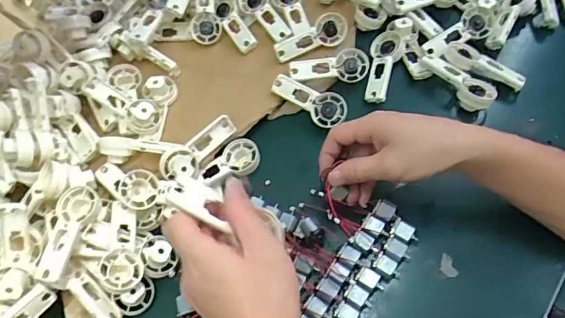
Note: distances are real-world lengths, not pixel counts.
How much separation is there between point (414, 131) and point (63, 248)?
33.6 centimetres

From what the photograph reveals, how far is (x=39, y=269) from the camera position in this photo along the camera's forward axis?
16.46 inches

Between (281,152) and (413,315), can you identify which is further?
(281,152)

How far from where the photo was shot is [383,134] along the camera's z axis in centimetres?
40.2

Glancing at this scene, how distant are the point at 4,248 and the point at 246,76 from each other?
0.314 metres

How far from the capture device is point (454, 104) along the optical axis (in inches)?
20.85

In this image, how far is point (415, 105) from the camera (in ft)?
1.773

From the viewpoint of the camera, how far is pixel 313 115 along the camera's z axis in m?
0.522

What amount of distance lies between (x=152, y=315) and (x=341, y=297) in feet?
0.601

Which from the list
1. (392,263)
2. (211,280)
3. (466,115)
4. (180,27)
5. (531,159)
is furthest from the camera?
(180,27)

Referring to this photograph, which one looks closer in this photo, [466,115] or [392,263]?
[392,263]

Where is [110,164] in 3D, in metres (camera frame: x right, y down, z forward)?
(-0.185, 0.006, 0.491)

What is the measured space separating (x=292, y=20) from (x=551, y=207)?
35.1cm

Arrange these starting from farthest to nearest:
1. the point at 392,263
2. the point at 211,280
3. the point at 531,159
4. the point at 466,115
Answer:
the point at 466,115 > the point at 392,263 > the point at 531,159 > the point at 211,280

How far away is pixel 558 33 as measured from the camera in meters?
0.551

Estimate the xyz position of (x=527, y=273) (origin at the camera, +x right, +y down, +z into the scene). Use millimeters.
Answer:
(232, 108, 430)

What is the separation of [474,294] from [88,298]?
1.179ft

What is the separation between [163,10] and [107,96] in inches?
5.16

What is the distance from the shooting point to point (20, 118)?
483mm

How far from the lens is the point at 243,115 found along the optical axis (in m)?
0.529

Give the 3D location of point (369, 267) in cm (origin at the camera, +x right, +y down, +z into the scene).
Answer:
(8.2, 10.3, 43.3)

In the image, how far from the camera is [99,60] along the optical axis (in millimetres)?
561

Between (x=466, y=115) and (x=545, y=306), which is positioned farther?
(x=466, y=115)
